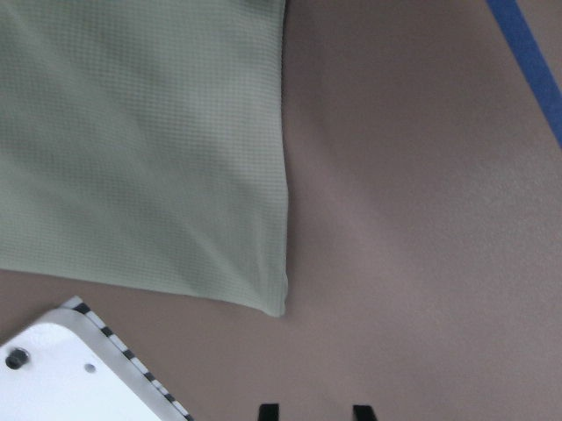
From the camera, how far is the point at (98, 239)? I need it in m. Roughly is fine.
0.21

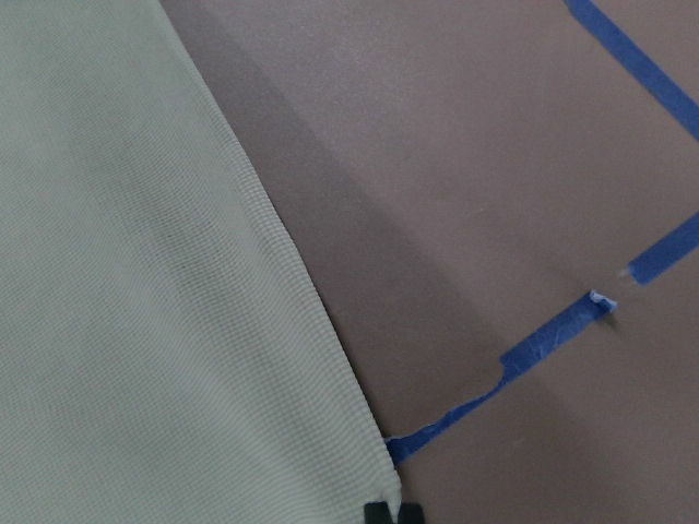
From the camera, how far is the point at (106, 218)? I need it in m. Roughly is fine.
0.23

